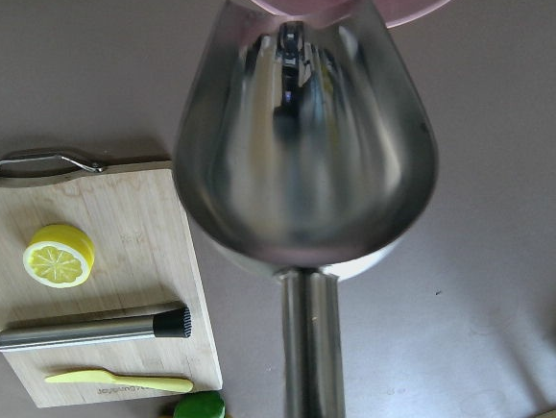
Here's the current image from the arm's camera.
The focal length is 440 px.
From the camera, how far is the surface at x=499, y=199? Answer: 0.451 m
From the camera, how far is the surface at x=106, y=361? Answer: 0.518 m
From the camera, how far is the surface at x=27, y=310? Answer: 0.464 m
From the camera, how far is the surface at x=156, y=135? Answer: 0.384 m
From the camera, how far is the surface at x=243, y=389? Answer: 0.600 m
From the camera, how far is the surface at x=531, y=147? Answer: 0.419 m
